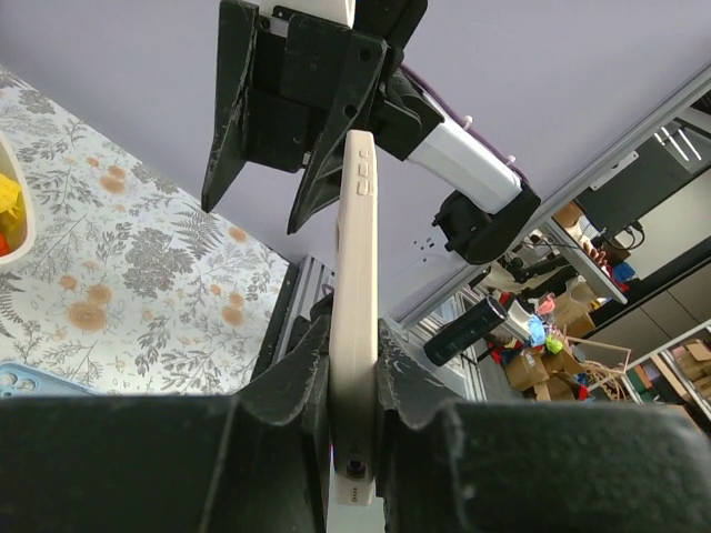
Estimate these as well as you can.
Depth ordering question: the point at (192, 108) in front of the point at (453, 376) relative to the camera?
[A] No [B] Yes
B

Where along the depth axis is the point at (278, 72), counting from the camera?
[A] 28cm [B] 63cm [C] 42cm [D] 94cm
A

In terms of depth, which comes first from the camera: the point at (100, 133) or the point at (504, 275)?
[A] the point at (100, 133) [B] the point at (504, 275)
A

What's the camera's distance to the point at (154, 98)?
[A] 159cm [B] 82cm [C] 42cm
B

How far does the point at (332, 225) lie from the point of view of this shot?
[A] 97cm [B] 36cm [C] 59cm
A

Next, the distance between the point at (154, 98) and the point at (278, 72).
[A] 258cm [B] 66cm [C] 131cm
B

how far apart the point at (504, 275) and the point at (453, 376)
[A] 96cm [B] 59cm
B

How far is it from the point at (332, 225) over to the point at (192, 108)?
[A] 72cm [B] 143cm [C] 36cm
C

